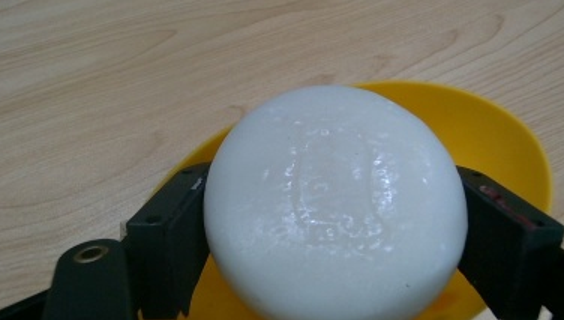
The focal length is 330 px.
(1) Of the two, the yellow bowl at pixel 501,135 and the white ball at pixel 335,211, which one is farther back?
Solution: the yellow bowl
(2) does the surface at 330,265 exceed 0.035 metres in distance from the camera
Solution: yes
